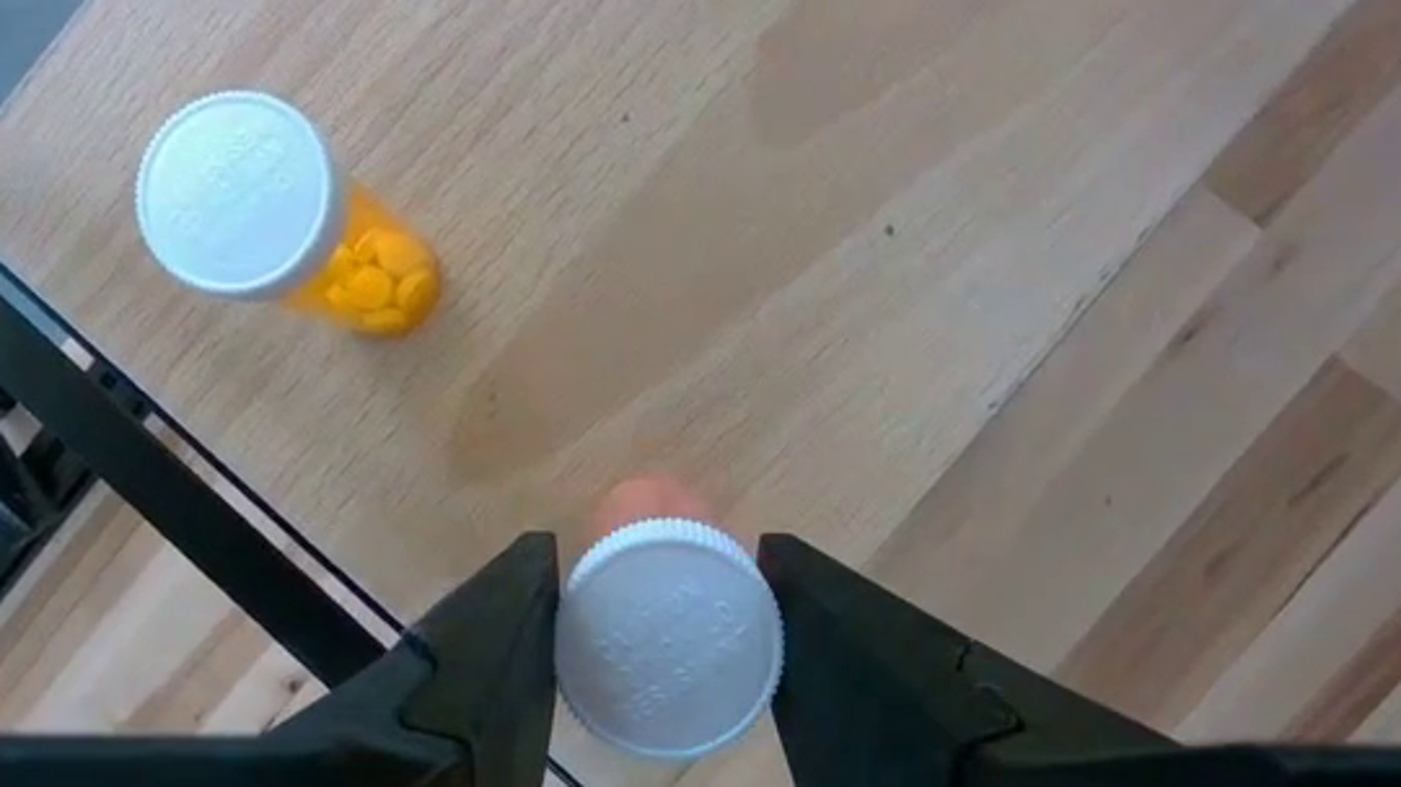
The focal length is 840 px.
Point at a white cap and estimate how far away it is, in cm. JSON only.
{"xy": [669, 617], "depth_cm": 9.3}
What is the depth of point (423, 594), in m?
0.167
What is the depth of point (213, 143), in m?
0.102
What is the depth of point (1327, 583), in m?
0.287
